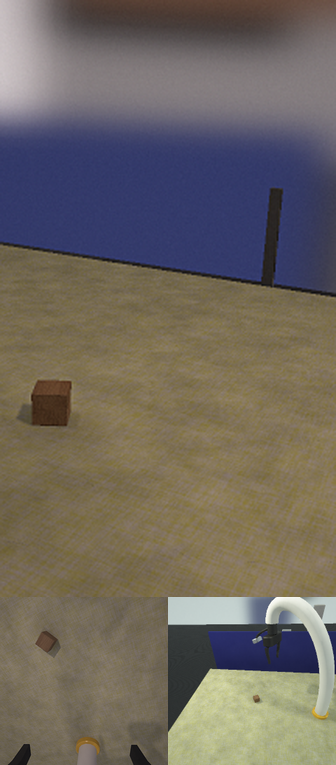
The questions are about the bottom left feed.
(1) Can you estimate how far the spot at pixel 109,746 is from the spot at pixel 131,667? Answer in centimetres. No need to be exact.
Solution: roughly 32 centimetres
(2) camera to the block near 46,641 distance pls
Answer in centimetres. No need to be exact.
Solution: roughly 33 centimetres
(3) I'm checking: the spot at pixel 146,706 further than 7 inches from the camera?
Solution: yes
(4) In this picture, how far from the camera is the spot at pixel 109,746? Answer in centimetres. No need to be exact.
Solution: roughly 51 centimetres
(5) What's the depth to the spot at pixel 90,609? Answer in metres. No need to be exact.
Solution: roughly 0.32 metres
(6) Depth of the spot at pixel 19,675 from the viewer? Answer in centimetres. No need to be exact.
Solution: roughly 41 centimetres
